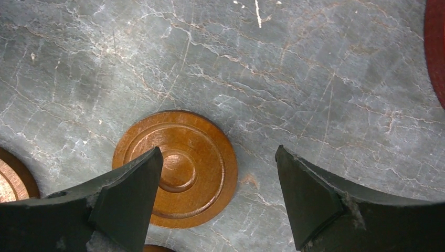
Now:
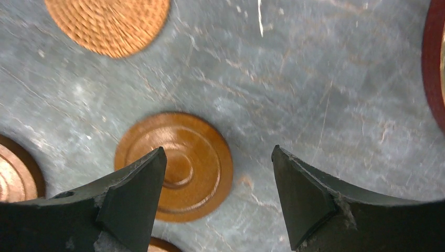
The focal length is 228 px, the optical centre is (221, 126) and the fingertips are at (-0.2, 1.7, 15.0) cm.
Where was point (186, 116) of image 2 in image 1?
[186, 114]
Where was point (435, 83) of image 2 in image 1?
[440, 68]
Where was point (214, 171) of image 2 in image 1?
[217, 171]
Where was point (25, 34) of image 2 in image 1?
[15, 37]
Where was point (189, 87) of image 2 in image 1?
[188, 85]
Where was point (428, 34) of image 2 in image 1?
[430, 18]
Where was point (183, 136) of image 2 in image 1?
[184, 135]
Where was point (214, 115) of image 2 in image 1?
[215, 112]
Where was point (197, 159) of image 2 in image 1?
[199, 160]
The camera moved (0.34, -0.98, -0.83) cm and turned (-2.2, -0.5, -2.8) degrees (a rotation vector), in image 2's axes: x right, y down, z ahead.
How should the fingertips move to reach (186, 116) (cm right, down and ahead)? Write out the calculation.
Match in image 1: (186, 114)
Lens distortion: small
Without the rotation = (186, 114) rotated by (2.2, 0.5, 2.8) degrees = (189, 104)
Shift in y = 104 - 116 = -12 px
Pixels from centre = 104 - 126 = -22 px
Depth = (focal length · move down - pixels from centre · move ahead) / shift = (228 · (-0.98) - (-22) · (-0.83)) / (-12) = (-223.44 - 18.26) / (-12) = -241.7 / (-12) = 20.1 cm
Right of the camera = (x - centre x) · depth / focal length = (186 - 221) · 20.1 / 228 = -3.1 cm
Down from the camera = (y - centre y) · depth / focal length = (116 - 126) · 20.1 / 228 = -0.9 cm
Offset = (right, down, depth) - fingertips = (-3.1, -0.9, 20.1) - (-0.2, 1.7, 15.0) = (-2.9, -2.6, 5.1) cm
Between the fingers? no
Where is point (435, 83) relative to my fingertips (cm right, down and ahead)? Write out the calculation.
Match in image 1: (440, 68)
Lens distortion: small
Without the rotation = (440, 68) rotated by (2.2, 0.5, 2.8) degrees = (449, 69)
Shift in x = 449 - 435 = 14 px
Pixels from centre = 449 - 221 = 228 px
Depth = (focal length · move right - pixels from centre · move ahead) / shift = (228 · 0.34 - 228 · (-0.83)) / 14 = (77.52 - (-189.24)) / 14 = 266.76 / 14 = 19.1 cm
Right of the camera ≈ 18.1 cm
Down from the camera ≈ -3.7 cm
Offset = (right, down, depth) - fingertips = (18.1, -3.7, 19.1) - (-0.2, 1.7, 15.0) = (18.3, -5.4, 4.1) cm
Between the fingers? no
